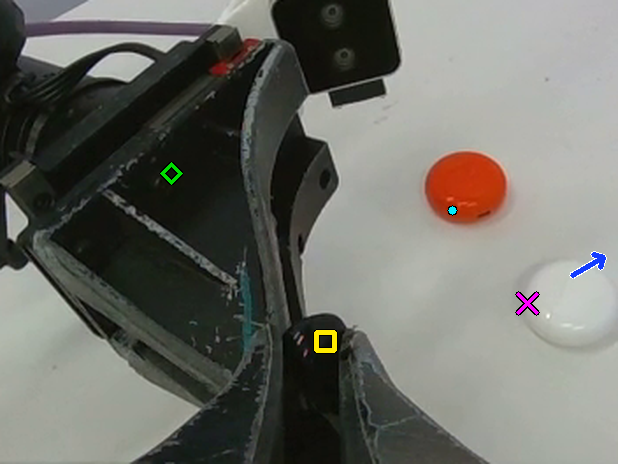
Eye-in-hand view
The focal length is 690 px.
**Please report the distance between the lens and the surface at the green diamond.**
0.199 m

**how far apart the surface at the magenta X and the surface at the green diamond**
0.229 m

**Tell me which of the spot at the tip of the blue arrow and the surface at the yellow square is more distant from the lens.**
the spot at the tip of the blue arrow

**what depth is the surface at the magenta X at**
0.359 m

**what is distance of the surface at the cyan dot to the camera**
0.407 m

